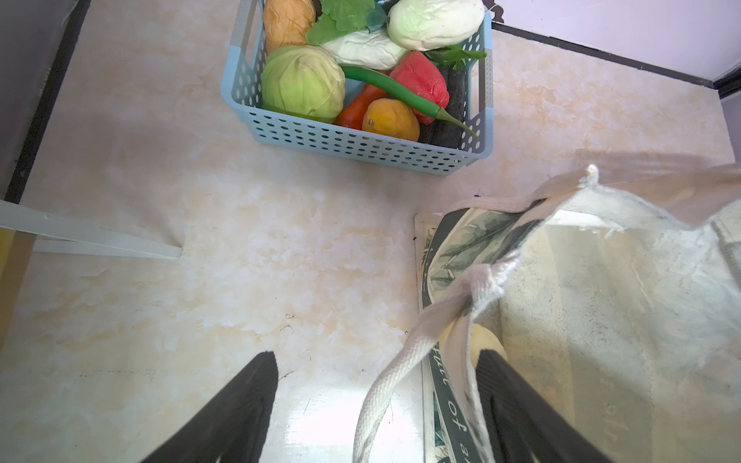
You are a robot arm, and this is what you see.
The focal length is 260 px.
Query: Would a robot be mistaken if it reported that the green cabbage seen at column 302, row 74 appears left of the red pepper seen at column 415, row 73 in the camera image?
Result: No
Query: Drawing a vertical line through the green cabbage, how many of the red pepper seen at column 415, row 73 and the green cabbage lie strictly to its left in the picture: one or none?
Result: None
